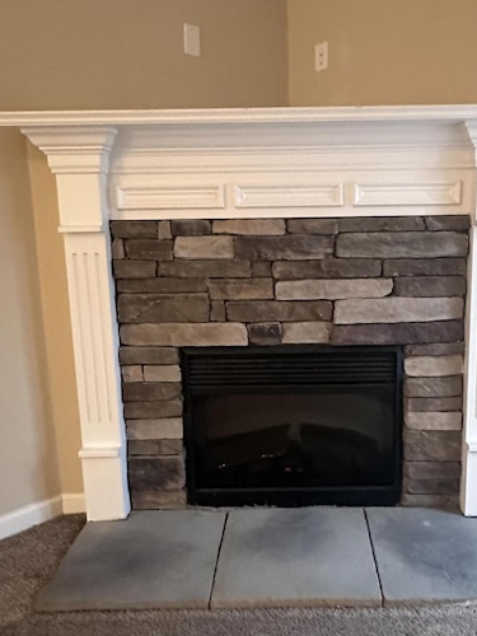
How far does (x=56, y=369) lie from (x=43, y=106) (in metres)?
0.93

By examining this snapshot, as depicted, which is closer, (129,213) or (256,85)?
(129,213)

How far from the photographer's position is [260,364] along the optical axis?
2079 millimetres

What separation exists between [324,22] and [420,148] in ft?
3.15

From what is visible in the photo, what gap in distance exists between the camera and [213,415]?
2160 mm

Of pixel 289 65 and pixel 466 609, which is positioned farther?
pixel 289 65

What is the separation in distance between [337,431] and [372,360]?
1.03 ft

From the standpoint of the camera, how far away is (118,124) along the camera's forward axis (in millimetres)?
1746

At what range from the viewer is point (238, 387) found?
6.93 ft

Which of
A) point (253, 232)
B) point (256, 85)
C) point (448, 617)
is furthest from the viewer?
point (256, 85)

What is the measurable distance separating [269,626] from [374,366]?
2.93ft

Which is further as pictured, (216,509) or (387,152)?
(216,509)

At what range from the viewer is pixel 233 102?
242 centimetres

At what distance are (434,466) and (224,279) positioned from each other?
1030 millimetres

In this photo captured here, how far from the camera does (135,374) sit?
210 cm

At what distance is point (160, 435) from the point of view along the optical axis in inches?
84.2

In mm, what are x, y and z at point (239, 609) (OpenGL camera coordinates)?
(11, -836, -1687)

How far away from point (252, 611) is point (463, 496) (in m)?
0.86

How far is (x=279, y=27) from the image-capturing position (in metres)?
2.52

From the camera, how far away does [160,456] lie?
2.15m

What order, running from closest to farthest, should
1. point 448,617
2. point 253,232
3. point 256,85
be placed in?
point 448,617 < point 253,232 < point 256,85

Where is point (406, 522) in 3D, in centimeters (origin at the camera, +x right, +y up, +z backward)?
(60, -72, -199)

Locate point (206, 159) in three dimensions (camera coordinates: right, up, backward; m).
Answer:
(-0.10, 0.53, -1.88)
